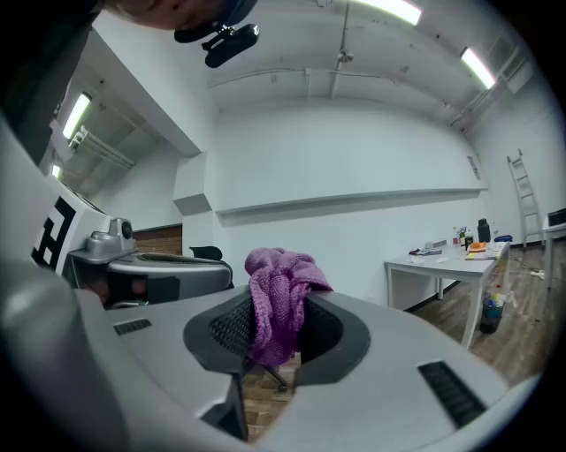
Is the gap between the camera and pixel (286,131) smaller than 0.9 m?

no

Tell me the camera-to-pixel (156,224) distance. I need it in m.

Looks like 1.45 m.

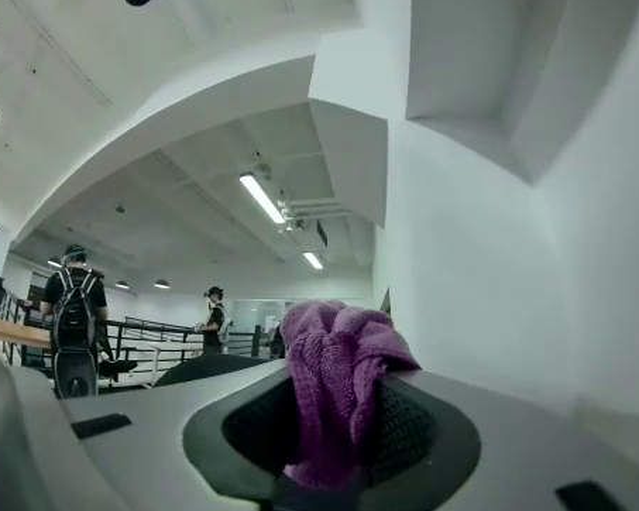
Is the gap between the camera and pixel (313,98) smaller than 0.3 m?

no

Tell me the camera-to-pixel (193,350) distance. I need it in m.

Looks like 3.69 m.

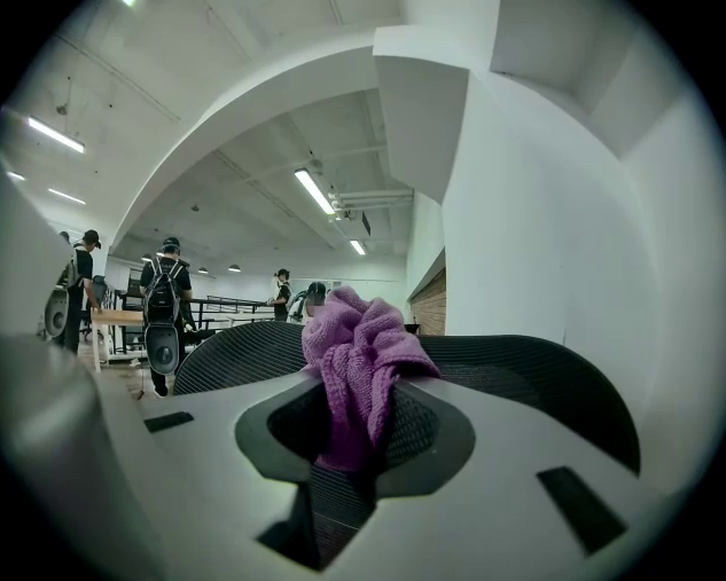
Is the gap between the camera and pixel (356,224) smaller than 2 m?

no

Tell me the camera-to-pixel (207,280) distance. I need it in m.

Looks like 4.80 m.

